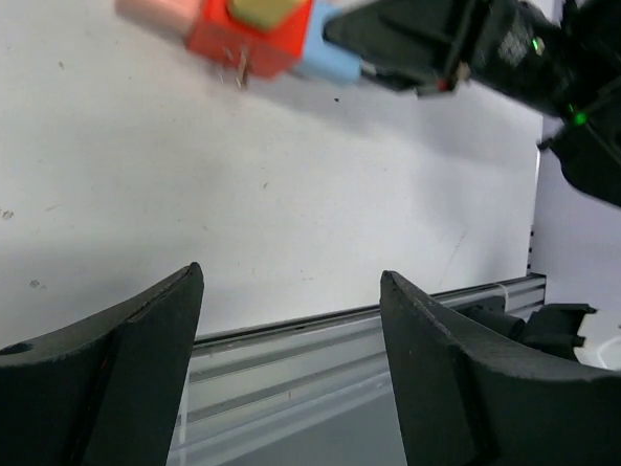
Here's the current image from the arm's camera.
> What is the distance between the camera and the spot at pixel (256, 447)? Use centimetres.
Close to 32.9 cm.
> For the spot at pixel (392, 94) and the spot at pixel (41, 154), how much farther from the camera is the first? Use centimetres.
Looks like 18.9 cm.
> distance camera the spot at pixel (495, 79)
Use centimetres.
That's 29.0 cm.
> Which object, the spot at pixel (139, 399) or the spot at pixel (581, 5), has more distance to the camera?
Looks like the spot at pixel (581, 5).
> Quick sanity check: the spot at pixel (284, 58) more than 10 cm out from the camera? Answer yes or no.
yes
> In three-dimensional space, how far apart are the spot at pixel (392, 94) and the spot at pixel (41, 154)? Use centimetres.
The distance is about 30.8 cm.
> What is the distance between the spot at pixel (581, 5) and the spot at pixel (139, 399), measured point to point? Use centimetres.
Roughly 32.7 cm in a straight line.
